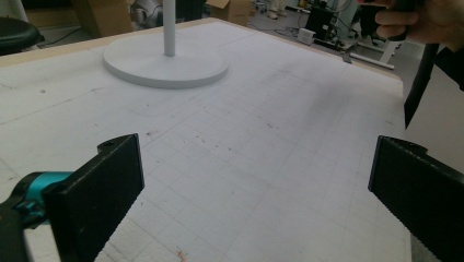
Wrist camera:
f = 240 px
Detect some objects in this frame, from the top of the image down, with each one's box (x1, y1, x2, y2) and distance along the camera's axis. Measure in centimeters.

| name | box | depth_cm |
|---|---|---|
| cardboard box | [71, 0, 134, 37] | 186.6 |
| cardboard box | [25, 8, 80, 27] | 213.1 |
| white round stand | [104, 34, 229, 88] | 37.7 |

